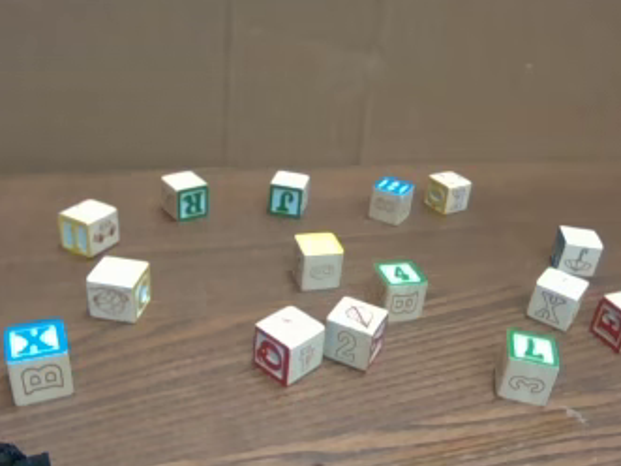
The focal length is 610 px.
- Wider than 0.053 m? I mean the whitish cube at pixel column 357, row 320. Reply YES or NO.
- NO
